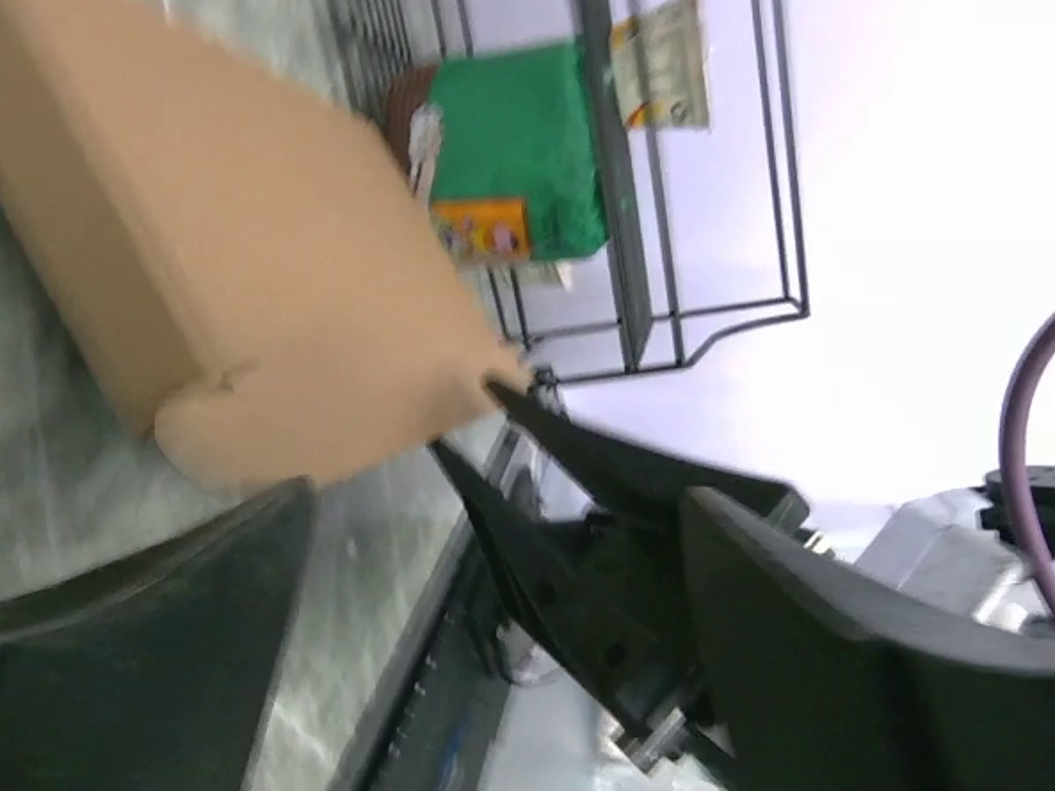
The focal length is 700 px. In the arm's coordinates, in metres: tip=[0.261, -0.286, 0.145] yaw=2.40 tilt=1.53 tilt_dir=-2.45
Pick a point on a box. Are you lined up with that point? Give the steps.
Box: at (269, 311)
Where the gripper would land, going straight down: (20, 555)
Offset right in the image ≈ -0.010 m (measured in the arm's xy plane; from this camera angle, the point appears right of the landing spot)
Offset up in the image ≈ 0.060 m
Image right, in the arm's axes = (cos(yaw), sin(yaw)) = (cos(2.40), sin(2.40)) = (-0.737, 0.675)
Image up, in the arm's axes = (-sin(yaw), cos(yaw)) = (-0.675, -0.737)
Move = offset right × image right + offset up × image up = -0.010 × (-0.737, 0.675) + 0.060 × (-0.675, -0.737) = (-0.033, -0.051) m
Target = tip + move = (0.261, -0.286) + (-0.033, -0.051) = (0.228, -0.337) m
Distance to move = √((-0.033)² + (-0.051)²) = 0.061 m
Lined up (within 0.02 m)? 0.061 ≥ 0.02, so no
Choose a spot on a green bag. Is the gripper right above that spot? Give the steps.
Green bag: at (515, 107)
Where the gripper would land, going straight down: (20, 555)
Offset right in the image ≈ 0.091 m
Offset up in the image ≈ 0.276 m
Image right, in the arm's axes = (cos(yaw), sin(yaw)) = (cos(2.40), sin(2.40)) = (-0.737, 0.675)
Image up, in the arm's axes = (-sin(yaw), cos(yaw)) = (-0.675, -0.737)
Move = offset right × image right + offset up × image up = 0.091 × (-0.737, 0.675) + 0.276 × (-0.675, -0.737) = (-0.253, -0.142) m
Target = tip + move = (0.261, -0.286) + (-0.253, -0.142) = (0.008, -0.428) m
Distance to move = √((-0.253)² + (-0.142)²) = 0.290 m
Lined up (within 0.02 m)? 0.290 ≥ 0.02, so no
